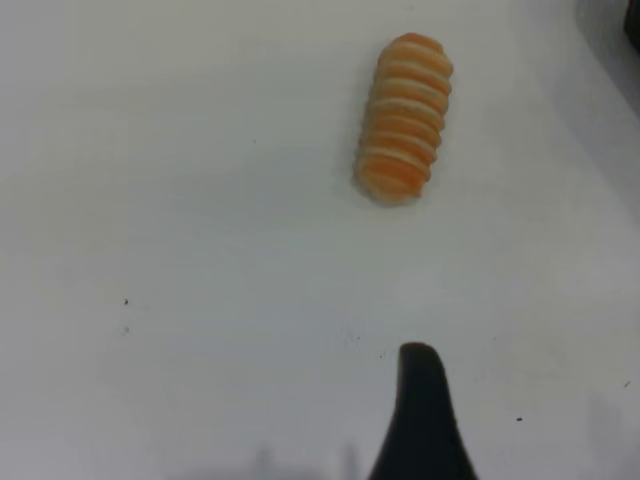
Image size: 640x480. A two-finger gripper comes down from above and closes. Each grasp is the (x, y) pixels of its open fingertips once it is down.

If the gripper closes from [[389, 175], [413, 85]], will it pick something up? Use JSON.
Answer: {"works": false, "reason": "too_narrow"}

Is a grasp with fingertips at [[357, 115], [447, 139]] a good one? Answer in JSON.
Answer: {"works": true}

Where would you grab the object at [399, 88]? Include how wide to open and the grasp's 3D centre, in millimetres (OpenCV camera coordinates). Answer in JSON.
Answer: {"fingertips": [[353, 113], [453, 134]], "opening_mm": 85, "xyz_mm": [64, -103, 509]}

